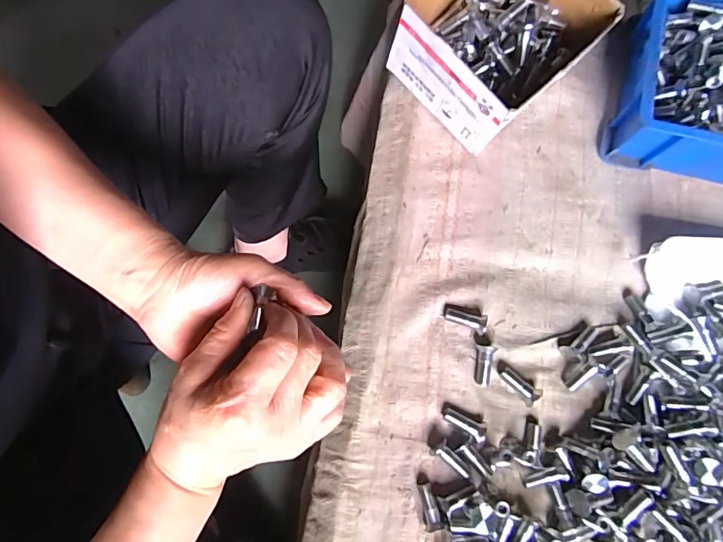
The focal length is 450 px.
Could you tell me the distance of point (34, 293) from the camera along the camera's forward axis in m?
0.310

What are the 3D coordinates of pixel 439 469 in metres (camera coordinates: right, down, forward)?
(0.065, 0.169, 0.395)

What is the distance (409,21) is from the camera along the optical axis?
382mm

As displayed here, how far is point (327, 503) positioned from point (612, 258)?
0.345 m

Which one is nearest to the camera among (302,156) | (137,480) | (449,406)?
(137,480)

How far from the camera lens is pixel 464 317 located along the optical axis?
413 mm

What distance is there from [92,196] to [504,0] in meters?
0.405

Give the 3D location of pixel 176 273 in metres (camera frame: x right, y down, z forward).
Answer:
(-0.111, 0.001, 0.262)

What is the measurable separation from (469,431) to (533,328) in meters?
0.111

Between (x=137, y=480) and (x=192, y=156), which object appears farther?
(x=192, y=156)

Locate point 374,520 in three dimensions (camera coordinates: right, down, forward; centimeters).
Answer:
(0.9, 20.6, 37.6)

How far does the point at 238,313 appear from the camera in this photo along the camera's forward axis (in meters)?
0.254

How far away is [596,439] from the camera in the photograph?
0.403m

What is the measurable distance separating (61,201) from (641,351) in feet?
1.544

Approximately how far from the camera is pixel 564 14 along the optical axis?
0.442m

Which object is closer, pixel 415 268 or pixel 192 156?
pixel 192 156

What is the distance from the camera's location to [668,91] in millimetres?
440

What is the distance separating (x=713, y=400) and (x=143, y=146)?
522 millimetres

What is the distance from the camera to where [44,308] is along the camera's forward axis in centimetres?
31.9

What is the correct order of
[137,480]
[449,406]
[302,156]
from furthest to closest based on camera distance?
1. [302,156]
2. [449,406]
3. [137,480]

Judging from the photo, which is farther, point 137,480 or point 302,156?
point 302,156

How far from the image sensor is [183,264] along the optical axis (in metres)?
0.264

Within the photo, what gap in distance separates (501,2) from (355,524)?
48.9 cm
